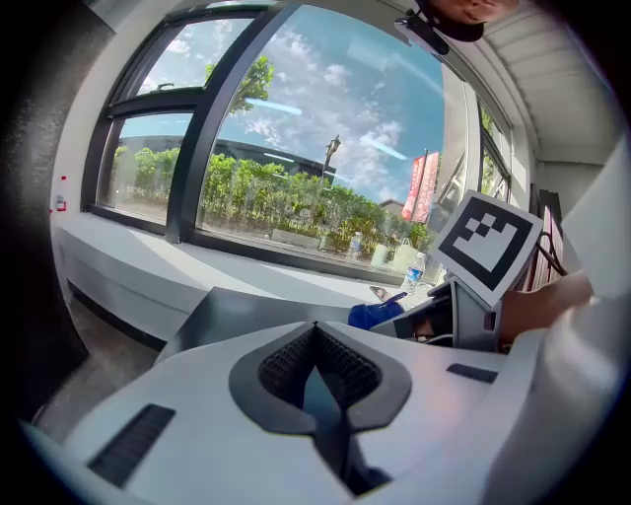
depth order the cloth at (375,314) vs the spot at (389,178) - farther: the spot at (389,178)
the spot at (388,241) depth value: 34.3 in
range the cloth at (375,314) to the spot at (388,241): 31.9 in
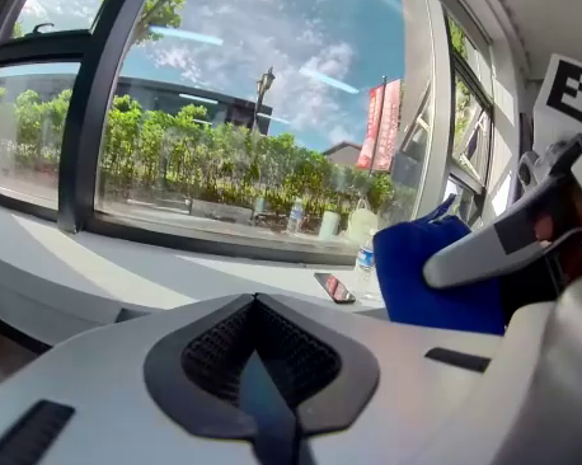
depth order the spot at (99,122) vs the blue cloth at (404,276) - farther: the spot at (99,122)
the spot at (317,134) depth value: 30.7 in
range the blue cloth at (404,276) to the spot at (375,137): 40.2 in
